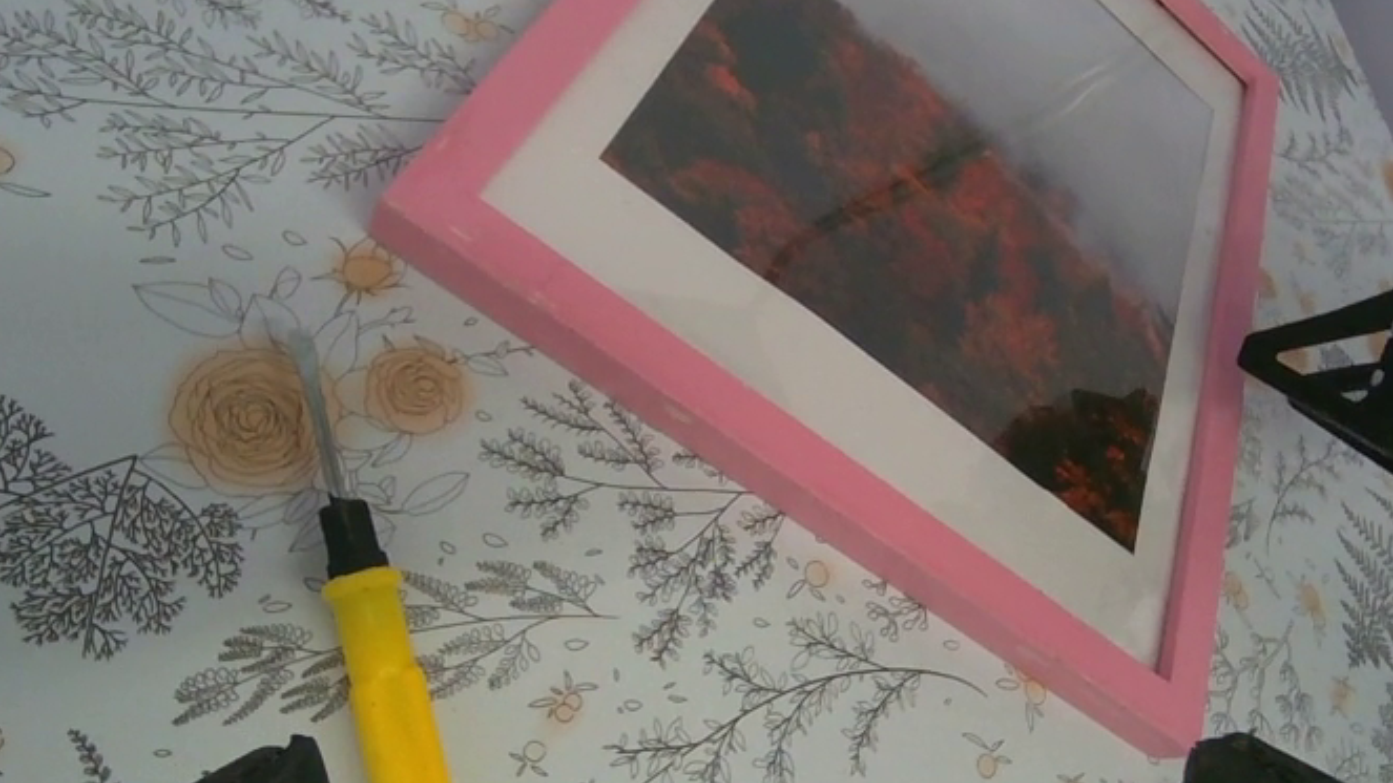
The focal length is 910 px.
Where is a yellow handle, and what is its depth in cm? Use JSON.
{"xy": [391, 697], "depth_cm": 21.3}
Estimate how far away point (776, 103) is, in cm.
34.7
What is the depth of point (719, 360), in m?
0.30
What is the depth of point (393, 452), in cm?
24.9
